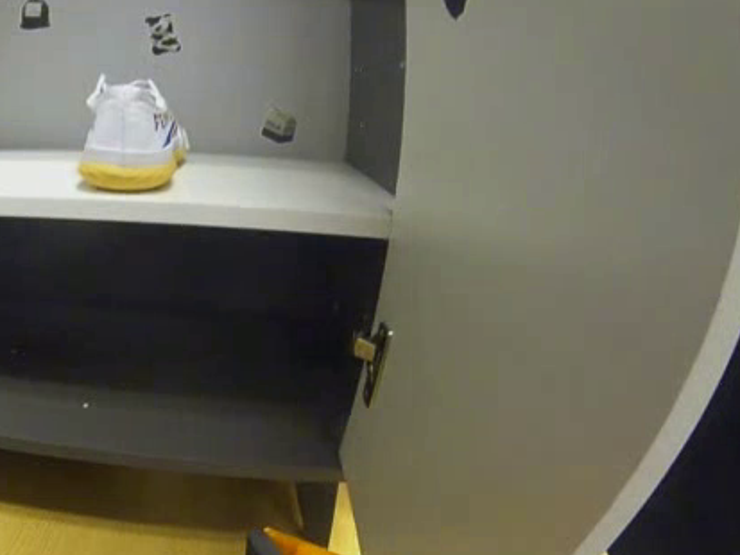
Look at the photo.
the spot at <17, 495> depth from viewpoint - 42.0 centimetres.
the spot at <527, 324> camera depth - 20.4 centimetres.
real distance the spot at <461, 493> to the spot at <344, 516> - 33.0 centimetres.
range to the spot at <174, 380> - 47.7 centimetres.
